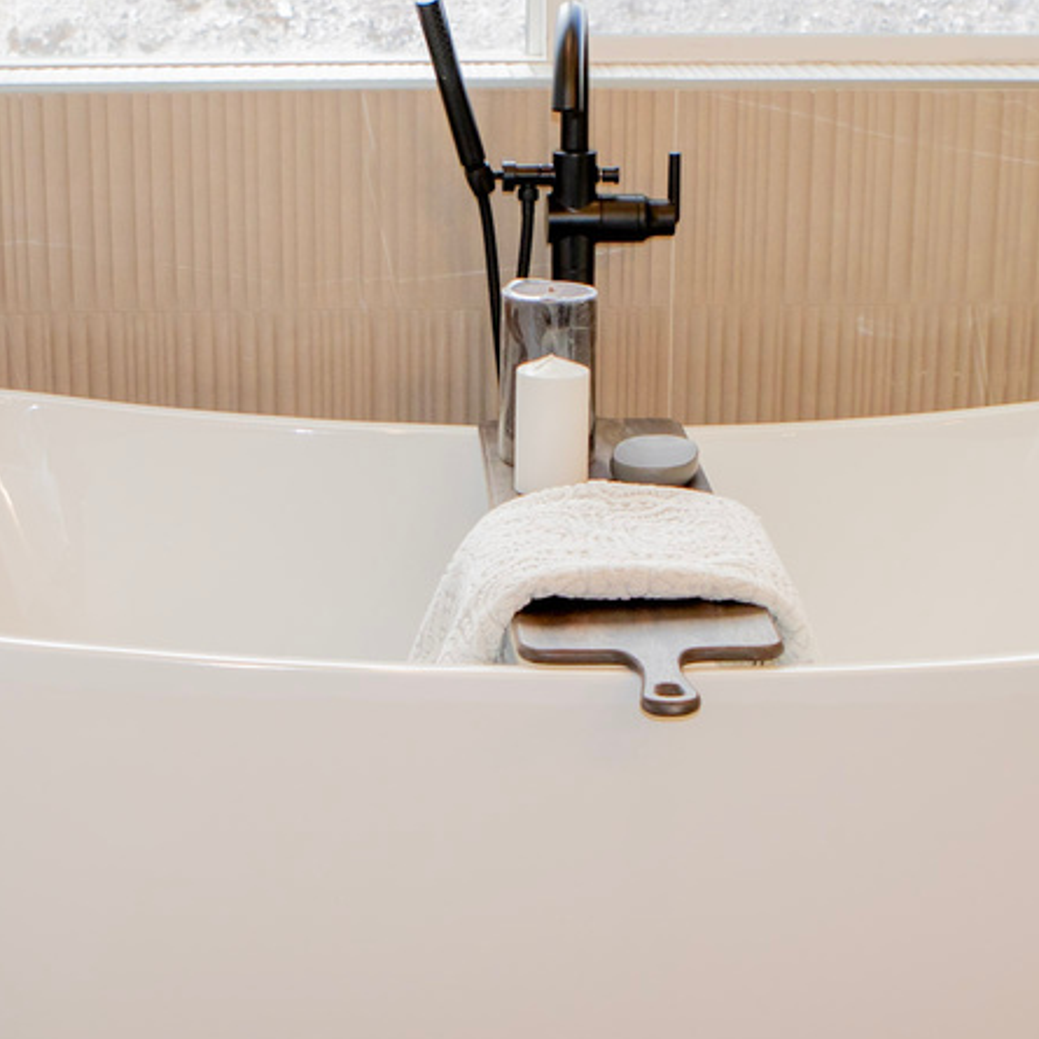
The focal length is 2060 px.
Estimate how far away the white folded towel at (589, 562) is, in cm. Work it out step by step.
Opposite edges: (415, 639), (811, 636)
True size ~ 36.1 cm
Size in pixels = sqrt((811 - 415)**2 + (639 - 636)**2) = 396 px
Distance = focal length * true size / size in pixels = 2060 * 36.1 / 396 = 187.8 cm
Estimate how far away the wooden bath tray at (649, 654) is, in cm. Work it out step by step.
Opposite edges: (513, 647), (781, 651)
True size ~ 22.8 cm
Size in pixels = sqrt((781 - 513)**2 + (651 - 647)**2) = 268 px
Distance = focal length * true size / size in pixels = 2060 * 22.8 / 268 = 175.3 cm
